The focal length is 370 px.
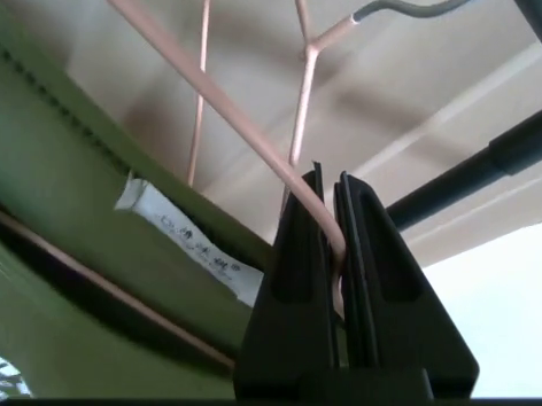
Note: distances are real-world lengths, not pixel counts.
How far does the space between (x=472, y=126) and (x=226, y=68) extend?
38.2 centimetres

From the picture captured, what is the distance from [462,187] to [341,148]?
0.33m

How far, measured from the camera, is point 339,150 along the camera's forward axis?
545 mm

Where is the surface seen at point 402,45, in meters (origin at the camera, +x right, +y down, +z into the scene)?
(0.134, -0.161, 0.372)

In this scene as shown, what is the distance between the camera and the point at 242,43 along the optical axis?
1.120 feet

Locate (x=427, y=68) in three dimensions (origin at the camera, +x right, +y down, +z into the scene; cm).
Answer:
(17.7, -15.2, 40.9)

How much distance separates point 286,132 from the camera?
472 millimetres

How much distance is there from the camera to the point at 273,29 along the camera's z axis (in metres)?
0.33

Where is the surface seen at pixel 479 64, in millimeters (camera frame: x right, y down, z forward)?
(243, -161, 417)

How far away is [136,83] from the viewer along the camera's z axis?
36.4 centimetres

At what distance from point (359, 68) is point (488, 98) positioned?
0.703ft

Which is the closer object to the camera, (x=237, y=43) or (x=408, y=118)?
(x=237, y=43)

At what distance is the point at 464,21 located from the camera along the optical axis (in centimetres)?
35.5

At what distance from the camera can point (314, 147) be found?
52.3 cm

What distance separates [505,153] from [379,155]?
0.38 metres

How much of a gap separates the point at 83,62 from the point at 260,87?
162 millimetres

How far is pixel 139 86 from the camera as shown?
36.9cm

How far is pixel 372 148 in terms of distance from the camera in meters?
0.56

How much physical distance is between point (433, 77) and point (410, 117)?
78mm
